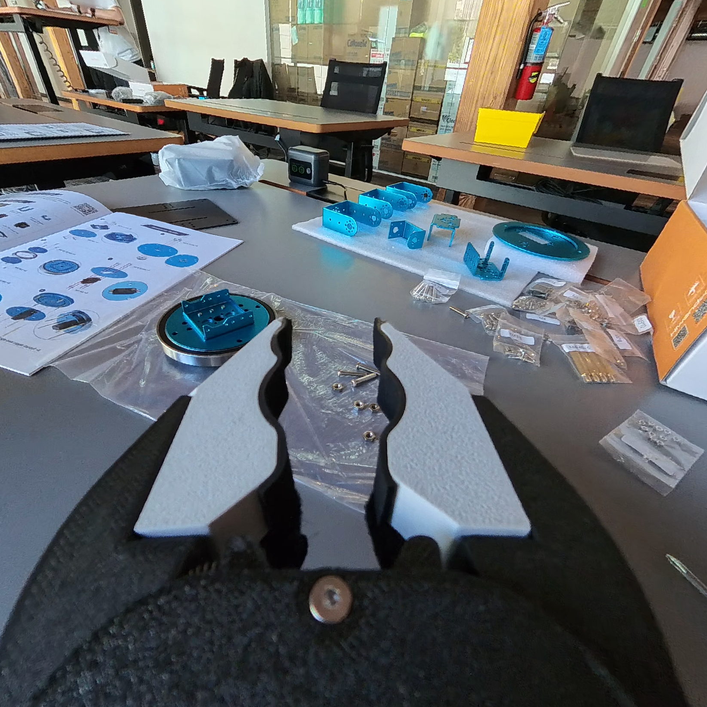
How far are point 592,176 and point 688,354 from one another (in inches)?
39.02

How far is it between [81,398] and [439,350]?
267 mm

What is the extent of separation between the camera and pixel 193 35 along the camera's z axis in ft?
16.289

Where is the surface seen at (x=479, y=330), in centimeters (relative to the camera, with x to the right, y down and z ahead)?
(11.8, -2.1, 33.3)

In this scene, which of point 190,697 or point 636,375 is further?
point 636,375

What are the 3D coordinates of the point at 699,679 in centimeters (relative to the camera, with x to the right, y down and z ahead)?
(13.7, 13.0, 14.2)

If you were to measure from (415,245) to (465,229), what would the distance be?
0.132 metres

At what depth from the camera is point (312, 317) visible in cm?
32.4

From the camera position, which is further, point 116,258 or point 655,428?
point 116,258

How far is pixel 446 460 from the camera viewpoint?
0.076 m

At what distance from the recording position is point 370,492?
0.626 ft

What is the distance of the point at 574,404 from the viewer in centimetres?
26.3

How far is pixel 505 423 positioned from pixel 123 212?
58.4cm

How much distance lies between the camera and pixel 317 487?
7.47 inches

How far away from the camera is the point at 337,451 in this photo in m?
0.210

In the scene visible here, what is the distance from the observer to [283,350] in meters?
0.119

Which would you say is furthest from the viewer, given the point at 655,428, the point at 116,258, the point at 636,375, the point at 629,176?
the point at 629,176

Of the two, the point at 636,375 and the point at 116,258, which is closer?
the point at 636,375

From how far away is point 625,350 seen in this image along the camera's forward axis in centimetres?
31.5

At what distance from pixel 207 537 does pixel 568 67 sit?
545.6 centimetres

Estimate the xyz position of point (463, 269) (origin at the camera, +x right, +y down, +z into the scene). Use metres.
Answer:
(0.132, -0.100, 0.430)

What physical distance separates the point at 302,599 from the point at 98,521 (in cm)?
4.2

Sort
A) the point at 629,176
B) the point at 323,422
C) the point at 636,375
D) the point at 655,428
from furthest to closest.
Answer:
the point at 629,176 → the point at 636,375 → the point at 655,428 → the point at 323,422
